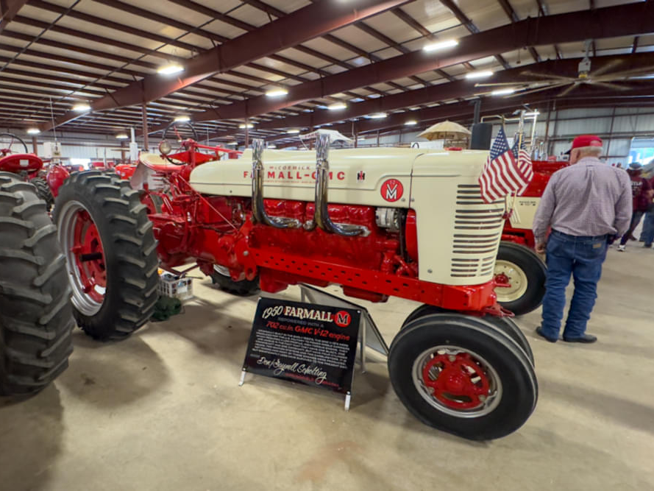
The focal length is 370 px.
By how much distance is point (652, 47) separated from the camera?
379 inches

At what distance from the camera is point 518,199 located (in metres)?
4.50

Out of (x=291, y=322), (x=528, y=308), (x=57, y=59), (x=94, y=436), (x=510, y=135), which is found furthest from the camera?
(x=510, y=135)

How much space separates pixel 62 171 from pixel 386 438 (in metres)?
8.46

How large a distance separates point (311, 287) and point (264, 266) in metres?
0.36

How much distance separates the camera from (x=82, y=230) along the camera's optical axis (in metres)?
3.01

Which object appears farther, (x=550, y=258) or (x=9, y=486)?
(x=550, y=258)

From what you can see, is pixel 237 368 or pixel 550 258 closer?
pixel 237 368

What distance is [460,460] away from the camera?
1.78 m

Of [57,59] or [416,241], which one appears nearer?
[416,241]

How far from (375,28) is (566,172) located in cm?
663

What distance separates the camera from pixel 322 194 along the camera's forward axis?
2.06 metres

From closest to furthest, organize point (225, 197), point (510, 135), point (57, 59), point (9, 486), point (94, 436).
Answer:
point (9, 486), point (94, 436), point (225, 197), point (57, 59), point (510, 135)

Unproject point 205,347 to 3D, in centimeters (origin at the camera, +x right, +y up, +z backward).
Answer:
(-93, -78, -284)

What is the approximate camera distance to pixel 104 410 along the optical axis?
2051mm

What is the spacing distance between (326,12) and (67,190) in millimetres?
5893

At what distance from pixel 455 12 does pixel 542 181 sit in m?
4.72

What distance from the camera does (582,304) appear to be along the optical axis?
10.1ft

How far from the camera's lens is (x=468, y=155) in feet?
5.68

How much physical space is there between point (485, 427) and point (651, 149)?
27523mm

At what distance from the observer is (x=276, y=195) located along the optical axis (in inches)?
94.2

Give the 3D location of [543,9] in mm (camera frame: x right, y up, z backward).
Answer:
(4242, 4635, -7326)

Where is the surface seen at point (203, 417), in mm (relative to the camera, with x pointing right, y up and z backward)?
(-681, -943, -2035)
